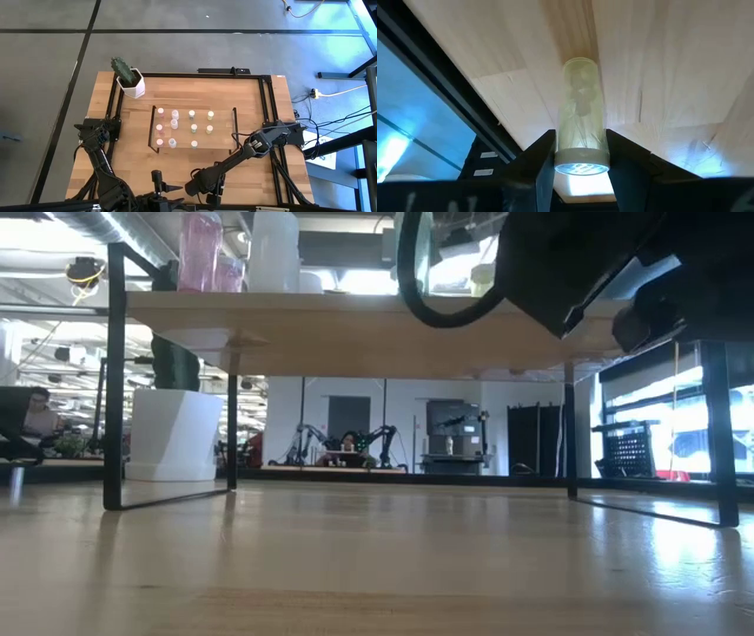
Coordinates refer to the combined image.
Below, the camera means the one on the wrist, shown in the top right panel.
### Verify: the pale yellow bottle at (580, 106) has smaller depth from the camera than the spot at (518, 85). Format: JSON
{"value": true}

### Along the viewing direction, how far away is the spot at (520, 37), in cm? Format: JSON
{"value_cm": 10.9}

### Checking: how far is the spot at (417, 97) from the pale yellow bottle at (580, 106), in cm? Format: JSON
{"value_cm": 161.3}

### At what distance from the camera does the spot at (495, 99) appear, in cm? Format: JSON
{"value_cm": 15.0}

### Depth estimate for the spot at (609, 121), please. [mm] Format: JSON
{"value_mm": 161}

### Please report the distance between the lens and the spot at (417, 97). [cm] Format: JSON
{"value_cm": 132.9}

